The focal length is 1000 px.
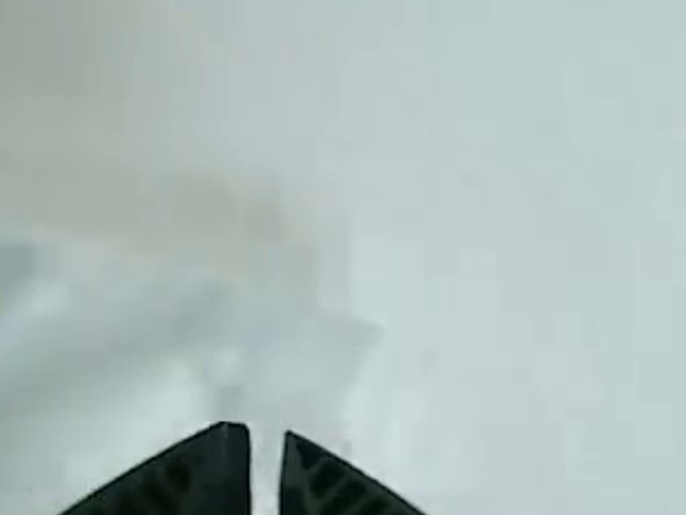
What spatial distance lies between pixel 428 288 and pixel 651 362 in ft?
0.158

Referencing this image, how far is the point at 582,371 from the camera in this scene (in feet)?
0.676

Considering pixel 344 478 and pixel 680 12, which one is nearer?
pixel 344 478

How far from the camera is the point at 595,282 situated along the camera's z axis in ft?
0.677

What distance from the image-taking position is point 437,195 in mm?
204

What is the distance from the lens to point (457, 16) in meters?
0.204

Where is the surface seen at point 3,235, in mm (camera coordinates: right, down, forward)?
(-67, -4, 197)

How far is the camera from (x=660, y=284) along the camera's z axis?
8.15 inches

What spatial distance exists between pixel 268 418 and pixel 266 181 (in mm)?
48

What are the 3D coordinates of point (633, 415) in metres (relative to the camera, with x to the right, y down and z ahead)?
(0.059, 0.032, 0.207)

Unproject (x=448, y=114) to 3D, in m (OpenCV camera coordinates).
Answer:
(0.021, -0.028, 0.204)

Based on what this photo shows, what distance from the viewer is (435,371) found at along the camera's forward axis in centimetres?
20.4

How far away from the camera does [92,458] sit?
199 mm

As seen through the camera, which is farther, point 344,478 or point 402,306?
point 402,306

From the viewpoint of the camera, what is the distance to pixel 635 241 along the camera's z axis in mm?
207

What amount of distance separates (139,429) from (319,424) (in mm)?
36

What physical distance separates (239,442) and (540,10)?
11.7 cm

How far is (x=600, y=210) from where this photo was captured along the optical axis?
206mm

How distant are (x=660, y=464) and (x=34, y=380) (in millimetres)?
129

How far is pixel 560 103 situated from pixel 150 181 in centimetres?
8.3
